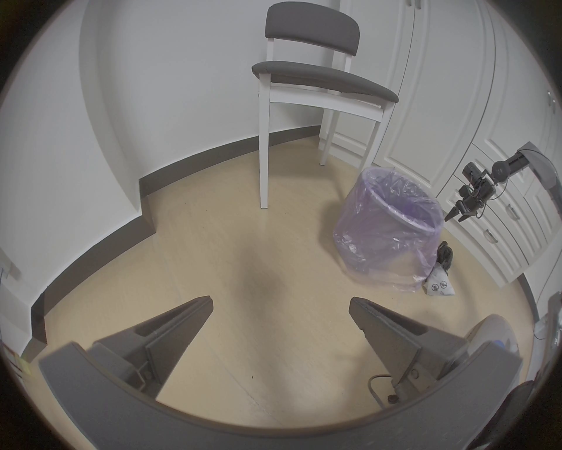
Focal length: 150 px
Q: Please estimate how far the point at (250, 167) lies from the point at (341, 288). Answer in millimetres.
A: 677
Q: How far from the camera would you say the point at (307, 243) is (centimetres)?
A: 46.7
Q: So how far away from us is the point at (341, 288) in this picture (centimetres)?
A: 37.6
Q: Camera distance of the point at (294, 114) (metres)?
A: 0.891
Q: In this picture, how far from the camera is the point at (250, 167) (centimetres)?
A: 74.3
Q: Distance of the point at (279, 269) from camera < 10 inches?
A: nope
